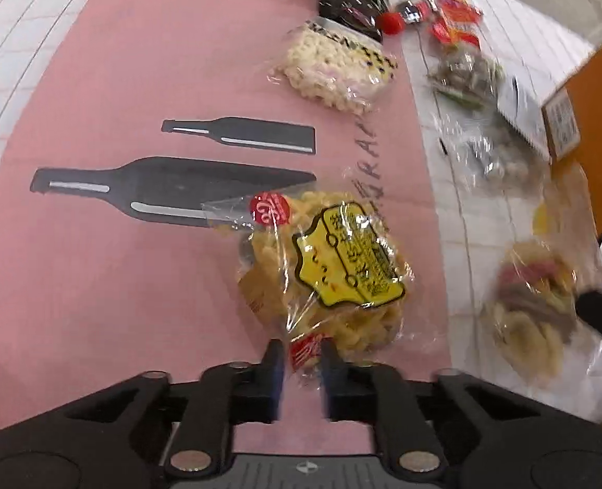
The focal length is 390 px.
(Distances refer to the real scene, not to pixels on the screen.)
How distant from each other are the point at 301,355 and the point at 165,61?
8.73 inches

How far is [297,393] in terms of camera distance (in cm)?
18.3

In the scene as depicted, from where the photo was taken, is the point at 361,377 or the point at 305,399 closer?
the point at 361,377

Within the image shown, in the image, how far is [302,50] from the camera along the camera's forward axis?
0.248m

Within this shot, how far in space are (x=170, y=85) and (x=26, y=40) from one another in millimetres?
155

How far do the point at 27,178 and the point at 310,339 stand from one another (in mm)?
193

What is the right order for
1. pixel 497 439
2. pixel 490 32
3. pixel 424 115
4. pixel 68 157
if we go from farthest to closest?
pixel 490 32, pixel 424 115, pixel 68 157, pixel 497 439

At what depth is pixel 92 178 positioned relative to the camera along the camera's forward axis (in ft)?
0.662

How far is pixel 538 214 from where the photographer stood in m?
0.266

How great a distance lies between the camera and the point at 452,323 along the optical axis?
21.7 centimetres

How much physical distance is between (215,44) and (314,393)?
249 mm

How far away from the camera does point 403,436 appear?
6.6 cm

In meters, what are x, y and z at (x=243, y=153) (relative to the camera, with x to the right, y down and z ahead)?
(-0.035, -0.055, 0.229)

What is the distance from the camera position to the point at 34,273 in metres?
0.174

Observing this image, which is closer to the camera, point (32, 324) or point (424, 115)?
point (32, 324)

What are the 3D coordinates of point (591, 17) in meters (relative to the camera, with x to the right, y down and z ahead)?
(0.603, -0.483, 0.535)

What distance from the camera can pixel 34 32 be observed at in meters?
0.236

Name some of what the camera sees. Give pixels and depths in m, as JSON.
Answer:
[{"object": "yellow-label bag", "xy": [330, 273], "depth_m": 0.168}]
